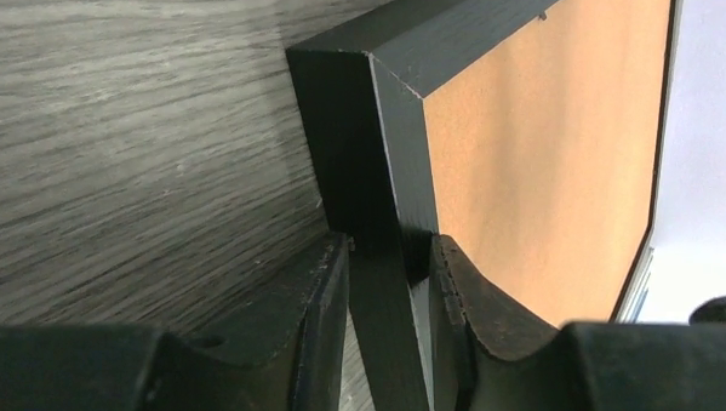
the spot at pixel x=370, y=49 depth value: 117 mm
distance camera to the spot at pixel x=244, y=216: 125 mm
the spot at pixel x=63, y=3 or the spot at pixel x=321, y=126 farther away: the spot at pixel x=321, y=126
